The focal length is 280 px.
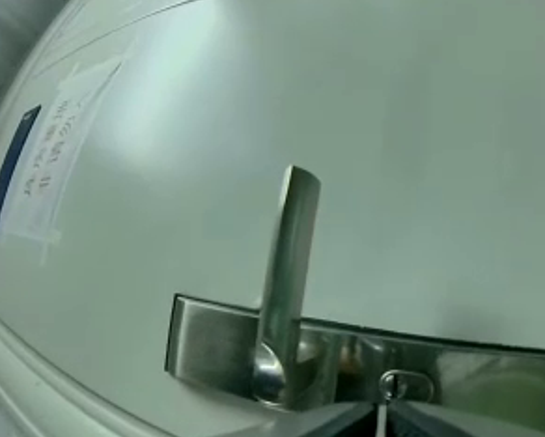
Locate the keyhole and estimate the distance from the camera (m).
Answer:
(394, 387), 0.149 m

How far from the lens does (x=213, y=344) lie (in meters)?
0.217

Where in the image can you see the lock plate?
(514, 380)

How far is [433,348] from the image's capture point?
14.6 cm

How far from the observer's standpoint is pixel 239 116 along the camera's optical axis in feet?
0.967

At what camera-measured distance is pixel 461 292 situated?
0.157 metres

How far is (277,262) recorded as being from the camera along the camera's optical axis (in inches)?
6.00

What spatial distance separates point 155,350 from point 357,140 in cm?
25.7

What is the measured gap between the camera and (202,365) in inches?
8.54

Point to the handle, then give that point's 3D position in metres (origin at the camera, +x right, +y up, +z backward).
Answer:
[284, 260], at (0.006, -0.022, -0.152)

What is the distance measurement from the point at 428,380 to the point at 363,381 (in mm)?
44

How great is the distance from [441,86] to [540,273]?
18.4cm

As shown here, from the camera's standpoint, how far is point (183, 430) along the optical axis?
0.220 meters

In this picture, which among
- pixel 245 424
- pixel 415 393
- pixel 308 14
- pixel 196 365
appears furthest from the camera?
pixel 308 14

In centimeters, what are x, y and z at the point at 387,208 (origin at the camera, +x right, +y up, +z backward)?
(8.4, 1.0, -20.0)

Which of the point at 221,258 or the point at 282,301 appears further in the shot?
the point at 221,258

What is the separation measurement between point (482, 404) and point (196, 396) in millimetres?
225

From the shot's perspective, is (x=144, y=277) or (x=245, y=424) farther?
(x=144, y=277)

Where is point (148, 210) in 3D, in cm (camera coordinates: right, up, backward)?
(-12.8, 1.1, -30.8)

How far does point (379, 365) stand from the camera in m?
0.157
